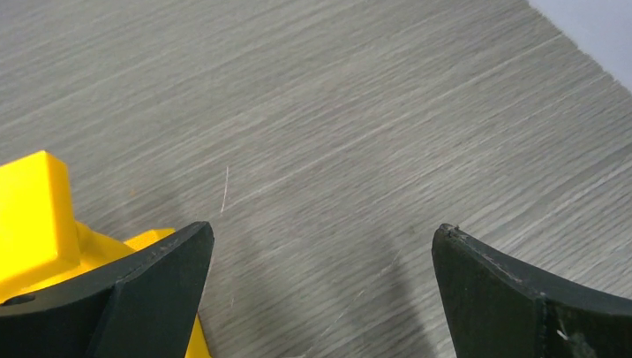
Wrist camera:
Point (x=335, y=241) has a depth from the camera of 7.7 inches.
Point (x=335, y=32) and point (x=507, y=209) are 6.2 inches apart.
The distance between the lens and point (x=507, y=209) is 7.7 inches.
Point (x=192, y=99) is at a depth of 9.6 inches.
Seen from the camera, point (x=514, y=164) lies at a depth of 8.1 inches.
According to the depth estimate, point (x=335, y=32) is 10.2 inches from the camera.
